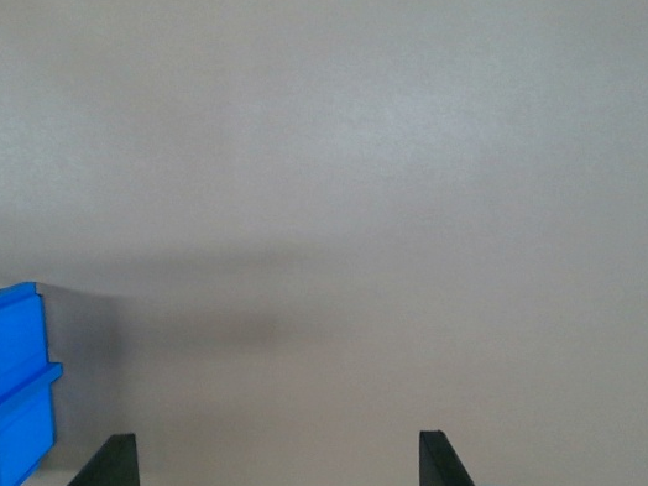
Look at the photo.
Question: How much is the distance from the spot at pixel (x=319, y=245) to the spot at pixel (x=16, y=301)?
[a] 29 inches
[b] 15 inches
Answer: b

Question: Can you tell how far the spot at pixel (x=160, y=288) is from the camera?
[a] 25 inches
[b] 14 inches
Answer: a

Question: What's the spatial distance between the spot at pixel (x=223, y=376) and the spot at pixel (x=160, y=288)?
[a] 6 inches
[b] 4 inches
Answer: a

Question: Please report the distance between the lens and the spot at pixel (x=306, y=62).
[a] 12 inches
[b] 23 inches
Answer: b

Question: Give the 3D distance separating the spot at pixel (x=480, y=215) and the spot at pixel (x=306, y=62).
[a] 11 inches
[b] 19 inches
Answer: a

